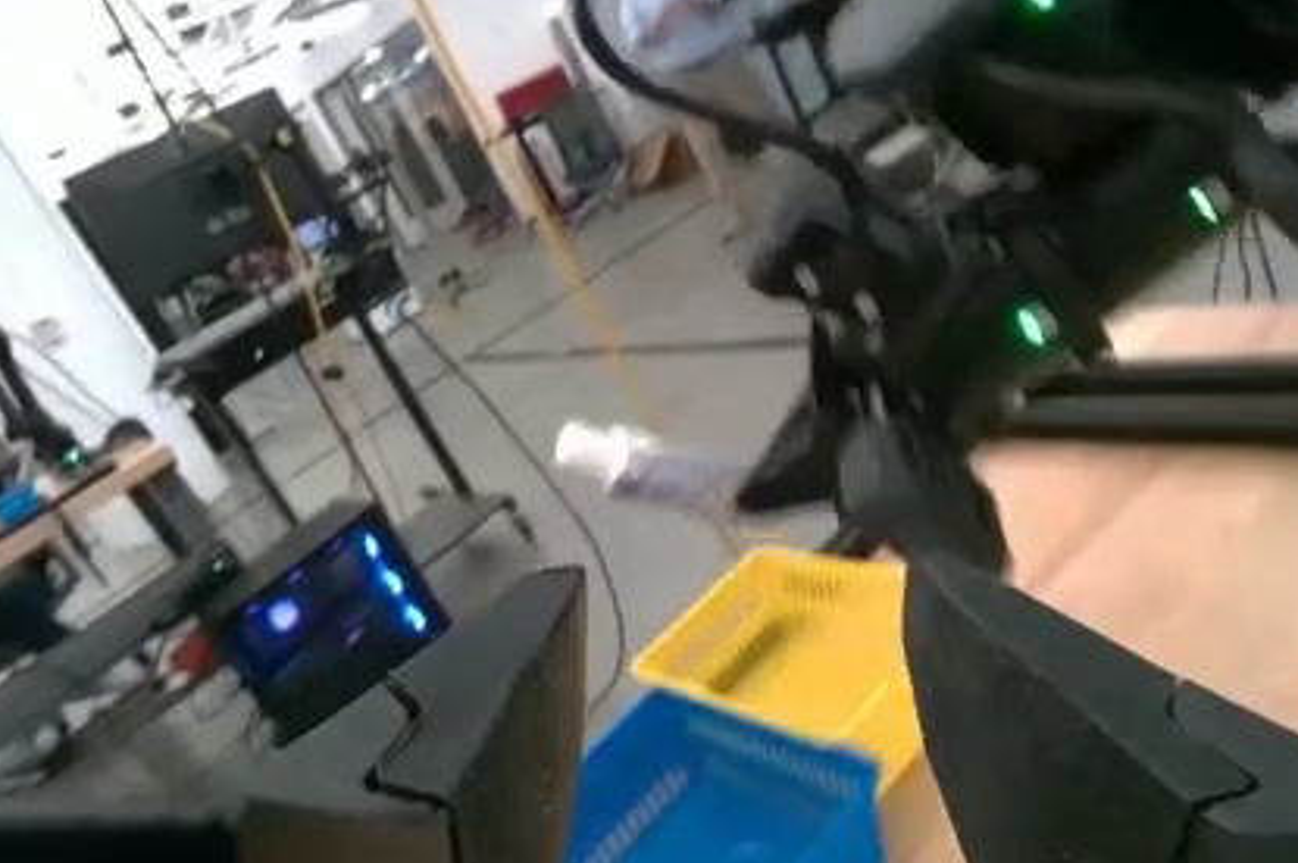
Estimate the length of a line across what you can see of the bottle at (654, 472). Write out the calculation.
True size: about 7.4 cm
Opposite edges: (556, 440), (734, 499)
Apparent size = sqrt((734 - 556)^2 + (499 - 440)^2) = 188 px
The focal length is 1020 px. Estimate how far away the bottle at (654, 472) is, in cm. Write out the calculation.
Depth = focal length * true size / apparent size = 1020 * 7.4 / 188 = 40.1 cm
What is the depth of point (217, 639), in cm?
235.3
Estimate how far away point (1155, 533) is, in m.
0.543
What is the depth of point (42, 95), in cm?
410.8
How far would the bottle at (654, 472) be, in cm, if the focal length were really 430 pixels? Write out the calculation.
Depth = focal length * true size / apparent size = 430 * 7.4 / 188 = 16.9 cm
